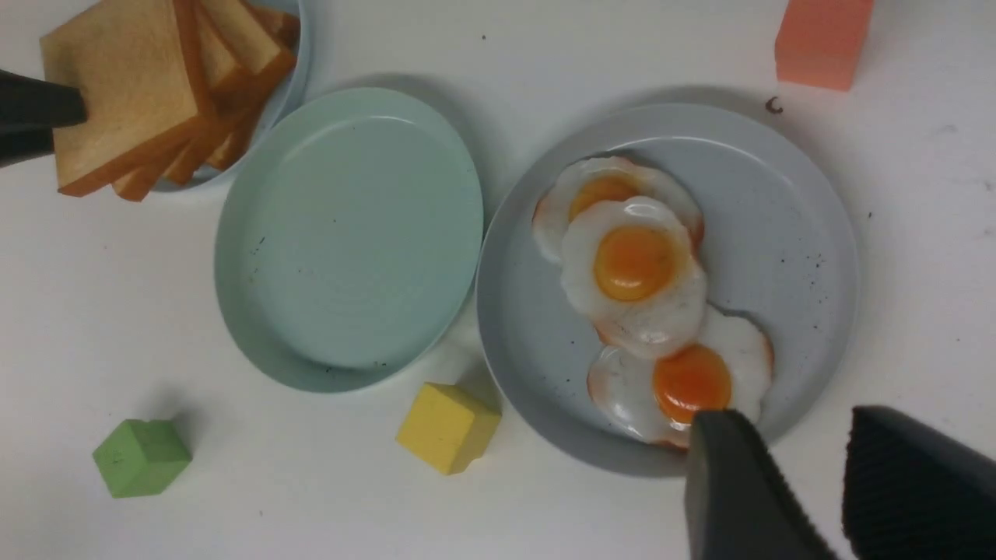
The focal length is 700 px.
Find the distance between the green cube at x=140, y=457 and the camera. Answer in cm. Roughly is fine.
About 43 centimetres
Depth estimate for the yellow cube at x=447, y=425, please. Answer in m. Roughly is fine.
About 0.36 metres
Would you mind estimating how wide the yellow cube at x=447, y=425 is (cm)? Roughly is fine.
About 5 centimetres
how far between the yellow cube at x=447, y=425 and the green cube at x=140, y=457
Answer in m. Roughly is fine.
About 0.21 metres
